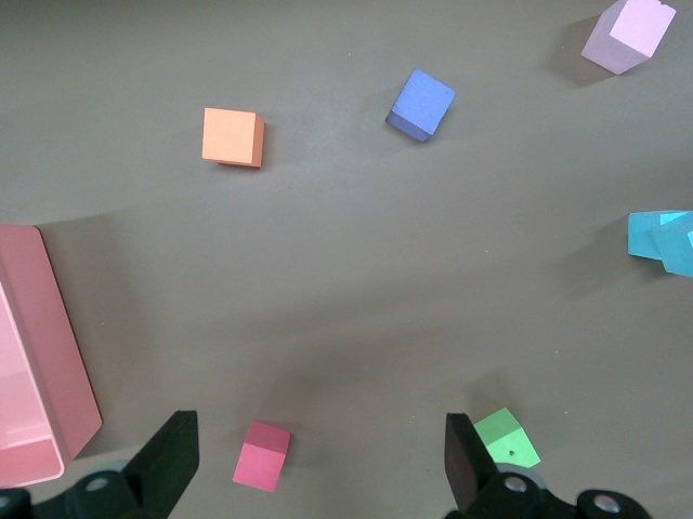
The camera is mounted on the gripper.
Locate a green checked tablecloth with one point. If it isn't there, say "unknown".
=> unknown
